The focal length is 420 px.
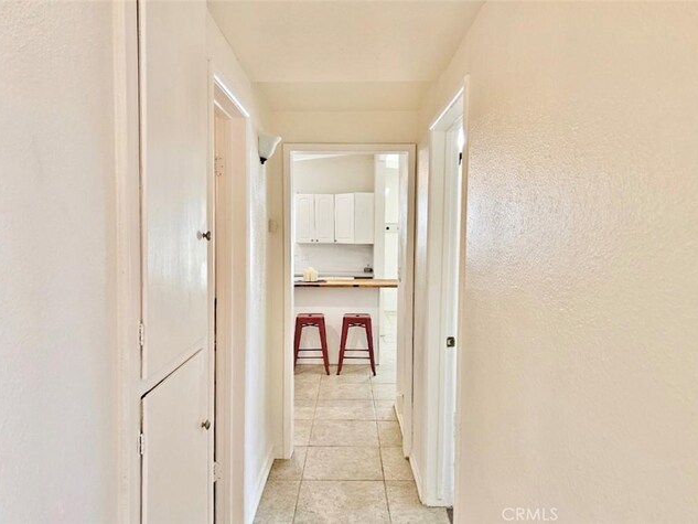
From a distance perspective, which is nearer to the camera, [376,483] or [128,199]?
[128,199]

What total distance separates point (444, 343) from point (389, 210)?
561 cm

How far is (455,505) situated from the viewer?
5.40 ft

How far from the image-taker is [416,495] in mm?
2447

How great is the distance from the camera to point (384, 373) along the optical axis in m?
4.60

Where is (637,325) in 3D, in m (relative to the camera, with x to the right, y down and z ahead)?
(0.43, 0.10, 0.63)

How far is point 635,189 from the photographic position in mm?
629

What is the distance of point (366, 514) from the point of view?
90.1 inches

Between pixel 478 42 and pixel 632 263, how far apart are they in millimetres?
1101

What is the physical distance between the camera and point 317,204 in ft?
20.7

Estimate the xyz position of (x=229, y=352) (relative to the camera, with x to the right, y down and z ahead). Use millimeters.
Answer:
(-597, 453, 2082)

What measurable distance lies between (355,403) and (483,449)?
2554mm

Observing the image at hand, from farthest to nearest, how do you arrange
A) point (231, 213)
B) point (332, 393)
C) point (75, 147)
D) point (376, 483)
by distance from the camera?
point (332, 393)
point (376, 483)
point (231, 213)
point (75, 147)

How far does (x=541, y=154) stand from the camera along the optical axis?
94 cm

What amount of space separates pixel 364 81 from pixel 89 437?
1.88 metres

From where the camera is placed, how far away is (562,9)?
0.84 m

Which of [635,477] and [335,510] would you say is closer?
[635,477]

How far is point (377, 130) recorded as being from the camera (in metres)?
2.80

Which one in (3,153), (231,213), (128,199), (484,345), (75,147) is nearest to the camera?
(3,153)

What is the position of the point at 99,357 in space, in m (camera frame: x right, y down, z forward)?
(-0.48, 0.18, 0.80)

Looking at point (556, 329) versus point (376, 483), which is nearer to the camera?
point (556, 329)

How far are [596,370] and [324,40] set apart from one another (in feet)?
4.92

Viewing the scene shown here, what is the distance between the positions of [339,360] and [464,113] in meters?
3.47
